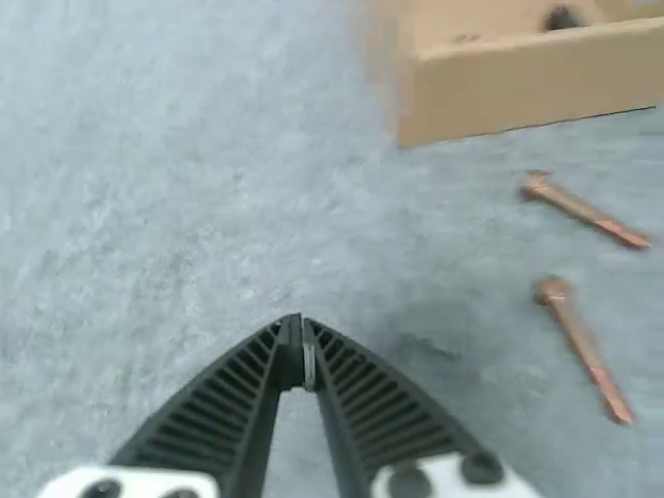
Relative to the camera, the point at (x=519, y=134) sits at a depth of 304 millimeters.
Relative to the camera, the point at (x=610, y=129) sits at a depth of 305 millimeters.
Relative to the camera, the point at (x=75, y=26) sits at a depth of 359 millimeters.
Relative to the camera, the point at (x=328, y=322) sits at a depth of 245 millimeters.
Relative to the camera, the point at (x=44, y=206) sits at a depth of 279 millimeters.
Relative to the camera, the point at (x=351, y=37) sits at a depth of 350 millimeters.
